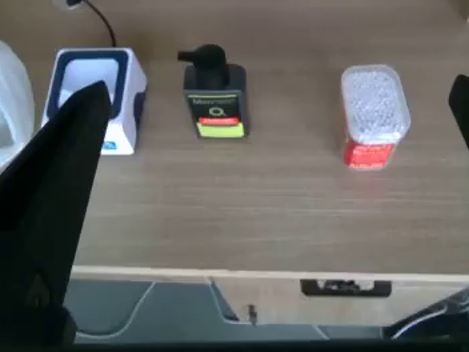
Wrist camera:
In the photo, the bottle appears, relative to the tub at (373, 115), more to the left.
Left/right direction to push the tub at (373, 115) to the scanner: left.
